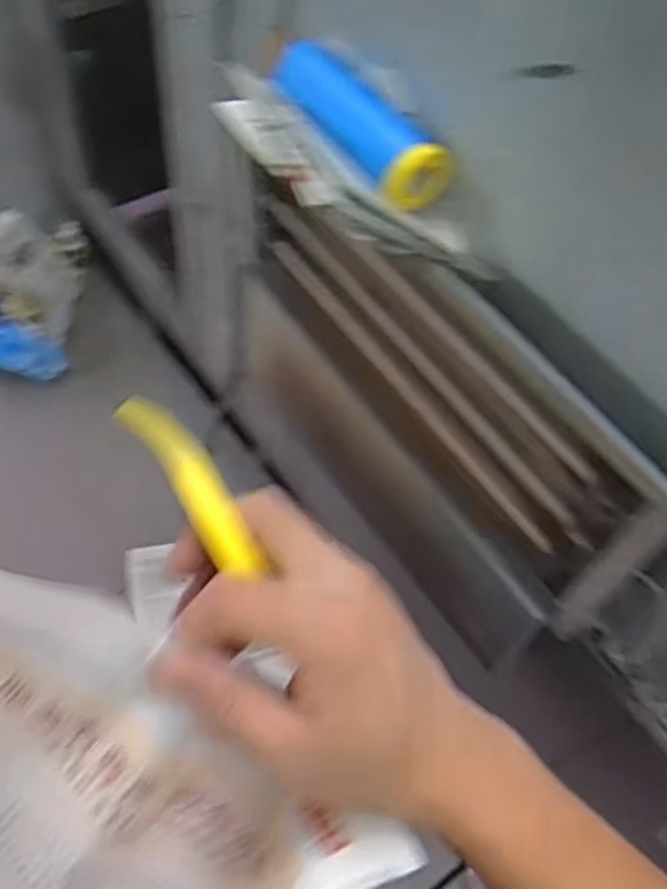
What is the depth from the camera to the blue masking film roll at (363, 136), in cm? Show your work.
Edge pixels: (287, 44), (440, 196)
Physical size parallel to the image plane ≈ 22.3 cm
Apparent size = √((440 − 287)² + (196 − 44)²) = 216 px
Focal length ≈ 770 px
Distance from the camera = focal length × physical size ÷ apparent size = 770 × 22.3 ÷ 216 = 79.5 cm
